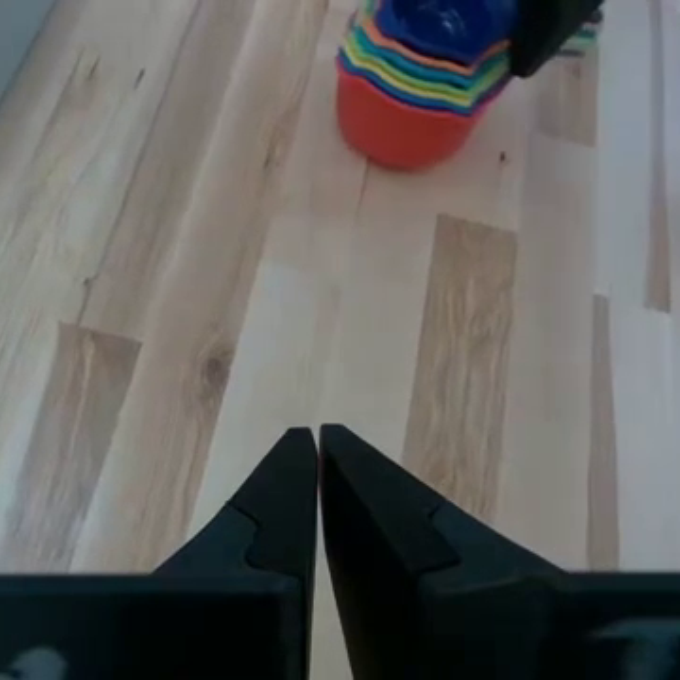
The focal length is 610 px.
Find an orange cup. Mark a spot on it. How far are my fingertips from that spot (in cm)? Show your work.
Where the fingertips would meet: pixel (315, 453), depth ~ 11.0 cm
Orange cup: pixel (407, 135), depth ~ 31.0 cm
Ahead = object depth - fingertip depth = 31.0 - 11.0 = 20.0 cm
Right of the fingertips ~ 6.5 cm
Down from the fingertips ~ -12.6 cm
Straight-line distance = sqrt(ahead**2 + right**2 + down**2) = sqrt(20.0**2 + 6.5**2 + (-12.6)**2) = 24.5 cm
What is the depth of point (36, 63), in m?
0.344
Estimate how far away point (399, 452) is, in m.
0.282
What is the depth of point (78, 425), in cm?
27.2
